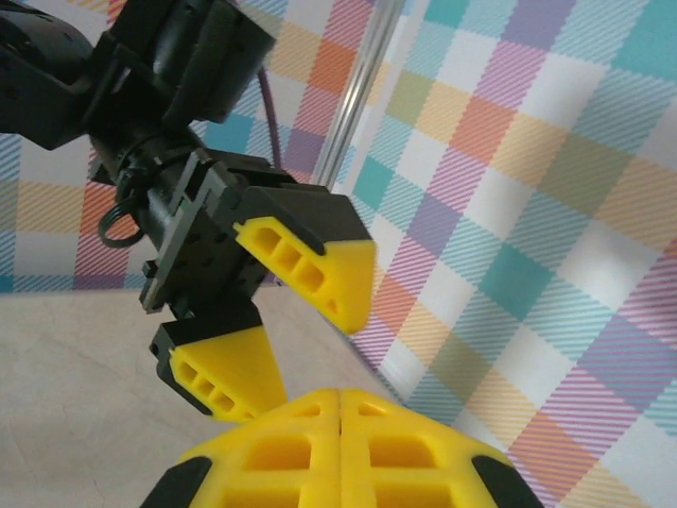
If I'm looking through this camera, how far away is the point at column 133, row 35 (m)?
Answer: approx. 0.208 m
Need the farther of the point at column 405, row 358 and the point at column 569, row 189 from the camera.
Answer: the point at column 405, row 358
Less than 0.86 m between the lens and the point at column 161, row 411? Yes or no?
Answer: yes
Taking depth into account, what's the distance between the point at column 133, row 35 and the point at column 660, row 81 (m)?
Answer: approx. 0.585 m
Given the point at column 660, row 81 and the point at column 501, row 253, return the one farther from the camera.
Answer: the point at column 501, row 253
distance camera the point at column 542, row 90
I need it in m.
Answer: approx. 0.607 m
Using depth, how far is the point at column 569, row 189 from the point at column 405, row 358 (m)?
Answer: approx. 0.399 m
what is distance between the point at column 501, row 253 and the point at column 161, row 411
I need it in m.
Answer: approx. 0.544 m
